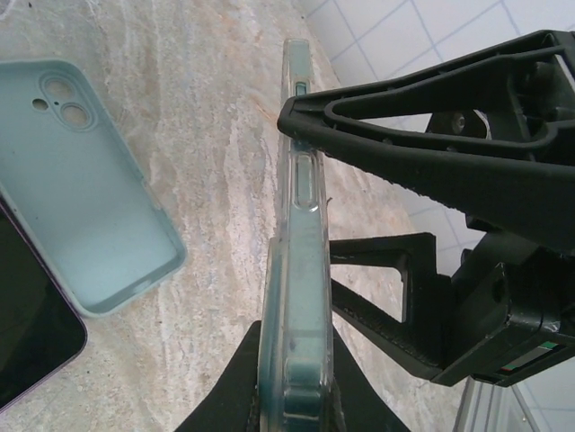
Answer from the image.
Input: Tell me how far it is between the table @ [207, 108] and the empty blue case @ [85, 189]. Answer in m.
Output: 0.130 meters
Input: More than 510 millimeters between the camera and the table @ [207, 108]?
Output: no
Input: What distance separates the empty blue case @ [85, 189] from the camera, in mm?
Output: 210 millimeters
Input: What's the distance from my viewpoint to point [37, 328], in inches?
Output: 6.6 inches
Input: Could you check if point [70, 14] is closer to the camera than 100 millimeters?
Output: no
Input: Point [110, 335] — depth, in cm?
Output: 19.5 centimeters
